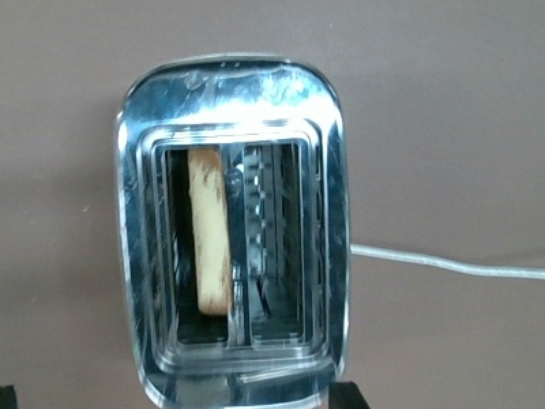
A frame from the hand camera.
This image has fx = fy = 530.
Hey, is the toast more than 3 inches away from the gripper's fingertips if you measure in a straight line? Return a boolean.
true

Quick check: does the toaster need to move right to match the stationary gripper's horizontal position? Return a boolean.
false

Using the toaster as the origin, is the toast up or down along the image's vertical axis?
up

